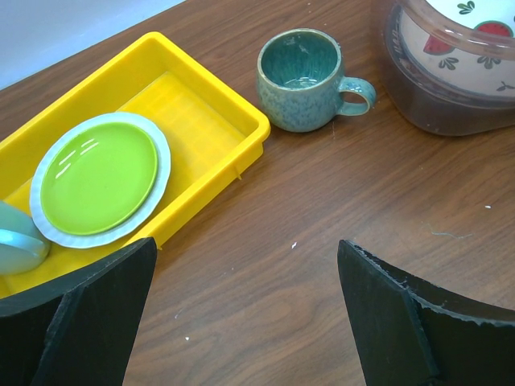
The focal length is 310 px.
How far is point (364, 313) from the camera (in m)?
0.111
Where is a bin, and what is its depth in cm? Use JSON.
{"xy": [451, 112], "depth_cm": 33.3}
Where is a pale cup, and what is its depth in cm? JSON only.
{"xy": [16, 236], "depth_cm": 30.2}
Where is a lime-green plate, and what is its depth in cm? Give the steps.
Position in the image: (97, 178)
Edges: (53, 224), (145, 132)
Size in pixels = sqrt((145 - 53)^2 + (224 - 132)^2) = 130 px
Real size ≈ 14.8 cm
Distance = focal length * real size / size in pixels = 310 * 14.8 / 130 = 35.3 cm
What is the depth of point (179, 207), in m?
0.319
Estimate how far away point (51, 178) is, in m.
0.381
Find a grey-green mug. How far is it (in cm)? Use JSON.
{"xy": [302, 76], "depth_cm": 41.9}
